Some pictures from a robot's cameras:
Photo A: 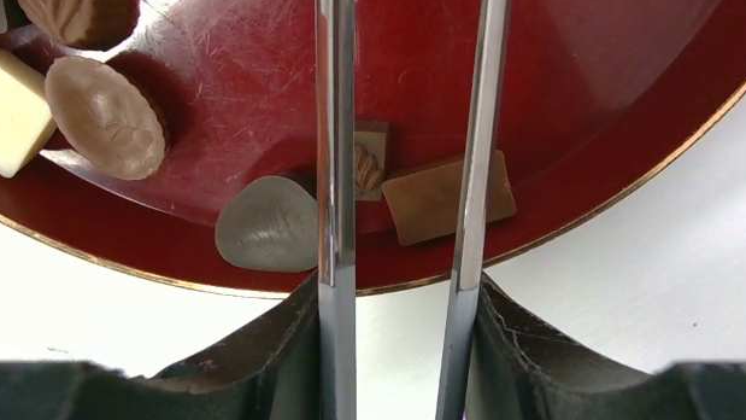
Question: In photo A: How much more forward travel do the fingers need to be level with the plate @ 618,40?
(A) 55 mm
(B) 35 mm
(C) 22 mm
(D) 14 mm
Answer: A

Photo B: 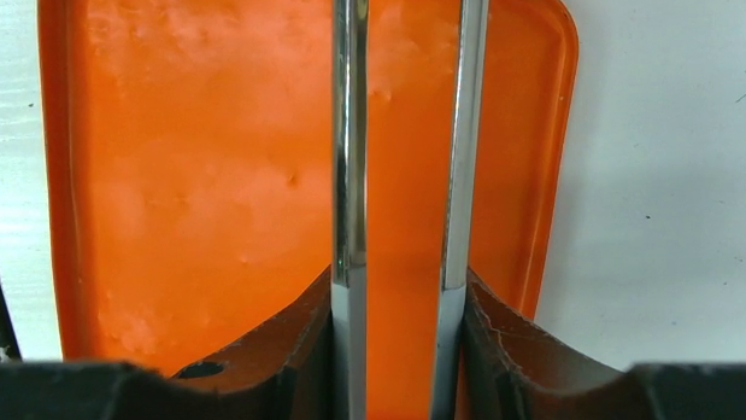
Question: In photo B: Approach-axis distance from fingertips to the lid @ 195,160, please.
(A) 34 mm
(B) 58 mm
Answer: B

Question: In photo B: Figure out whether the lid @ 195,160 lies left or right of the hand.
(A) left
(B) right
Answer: A

